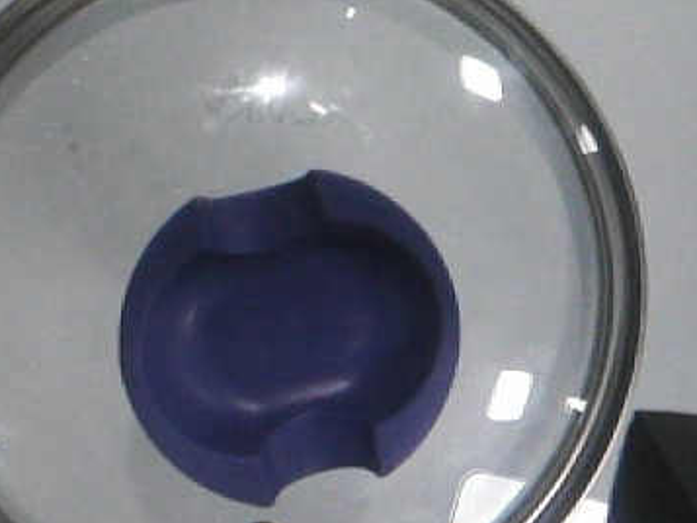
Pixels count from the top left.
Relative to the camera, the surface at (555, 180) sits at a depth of 0.233 m.
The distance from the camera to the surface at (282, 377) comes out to 0.182 m.
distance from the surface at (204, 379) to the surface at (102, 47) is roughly 0.088 m
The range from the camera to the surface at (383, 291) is 0.182 m.
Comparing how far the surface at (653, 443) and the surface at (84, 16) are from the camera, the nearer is the surface at (653, 443).
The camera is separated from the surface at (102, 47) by 0.219 m.
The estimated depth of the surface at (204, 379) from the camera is 0.179 m.
